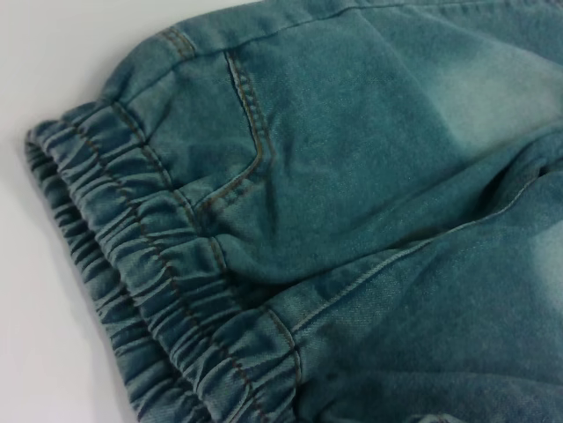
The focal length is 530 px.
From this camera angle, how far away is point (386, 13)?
0.37 metres

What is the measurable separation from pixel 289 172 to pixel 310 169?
1.4 cm

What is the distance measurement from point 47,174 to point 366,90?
7.67 inches

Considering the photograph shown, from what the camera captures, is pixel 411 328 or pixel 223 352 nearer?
pixel 223 352

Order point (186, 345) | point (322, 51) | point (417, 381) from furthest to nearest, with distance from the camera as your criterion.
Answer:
point (322, 51), point (417, 381), point (186, 345)

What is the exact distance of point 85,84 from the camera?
0.823ft

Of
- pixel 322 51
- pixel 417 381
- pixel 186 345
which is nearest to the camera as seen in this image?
pixel 186 345

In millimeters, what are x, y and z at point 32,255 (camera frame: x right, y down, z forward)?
(-94, 16, 210)

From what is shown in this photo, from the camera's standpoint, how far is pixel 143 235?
0.21 m

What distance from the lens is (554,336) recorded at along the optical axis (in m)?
0.32

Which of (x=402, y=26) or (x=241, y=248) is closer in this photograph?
(x=241, y=248)

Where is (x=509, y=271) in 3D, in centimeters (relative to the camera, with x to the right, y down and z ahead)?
(13.7, 3.4, 31.5)

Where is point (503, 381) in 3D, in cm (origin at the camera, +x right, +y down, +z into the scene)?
(11.6, 8.5, 27.6)

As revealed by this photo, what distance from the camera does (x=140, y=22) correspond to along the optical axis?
280 millimetres

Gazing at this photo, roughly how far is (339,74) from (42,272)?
0.20 metres

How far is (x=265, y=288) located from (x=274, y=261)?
13 millimetres

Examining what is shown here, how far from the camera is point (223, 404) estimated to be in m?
0.20

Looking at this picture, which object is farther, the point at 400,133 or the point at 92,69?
the point at 400,133

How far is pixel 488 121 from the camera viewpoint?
1.256 ft

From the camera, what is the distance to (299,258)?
9.53 inches

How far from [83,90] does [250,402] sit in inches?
6.19

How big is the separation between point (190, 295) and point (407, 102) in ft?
0.68

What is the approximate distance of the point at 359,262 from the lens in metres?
0.25
